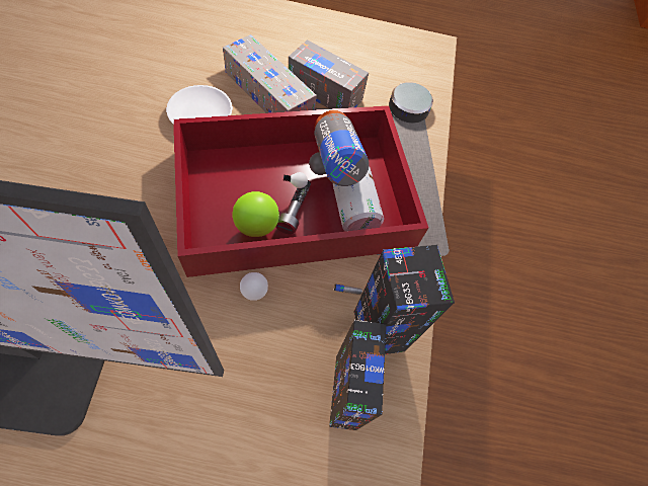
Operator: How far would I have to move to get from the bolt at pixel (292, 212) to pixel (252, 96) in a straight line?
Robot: Roughly 29.3 centimeters.
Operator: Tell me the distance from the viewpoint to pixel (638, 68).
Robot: Roughly 206.2 centimeters.
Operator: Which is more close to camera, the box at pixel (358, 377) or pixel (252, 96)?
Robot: The box at pixel (358, 377).
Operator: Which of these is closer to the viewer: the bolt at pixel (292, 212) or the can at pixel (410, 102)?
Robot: The bolt.
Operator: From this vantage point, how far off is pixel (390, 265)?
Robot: Roughly 49.7 centimeters.
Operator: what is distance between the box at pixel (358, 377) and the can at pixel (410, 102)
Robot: Roughly 59.4 centimeters.
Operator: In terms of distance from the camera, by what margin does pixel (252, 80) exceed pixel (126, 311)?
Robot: Roughly 50.6 centimeters.
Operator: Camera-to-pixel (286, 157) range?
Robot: Roughly 82.0 centimeters.
